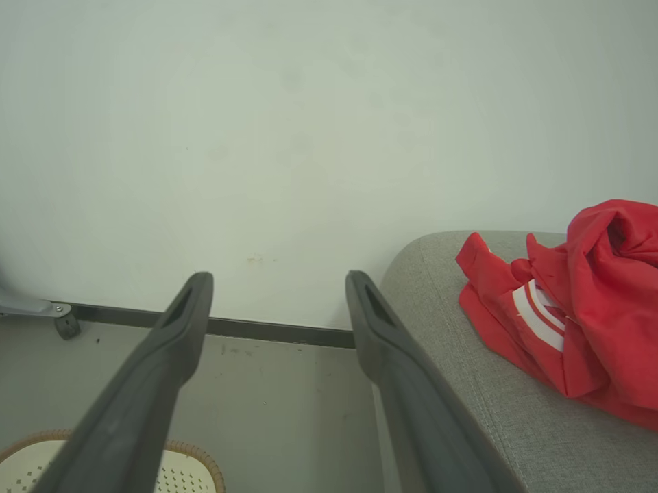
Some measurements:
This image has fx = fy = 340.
The camera is separated from point (469, 271) by 35 cm.
The camera is separated from point (253, 135) by 55 cm.
The camera is separated from point (632, 219) by 25 cm.
The camera is separated from point (117, 89) by 52 cm.
The camera is separated from point (606, 364) by 20 cm.
The camera is separated from point (519, 116) by 52 cm.
Point (515, 305) has a depth from the camera of 28 cm.
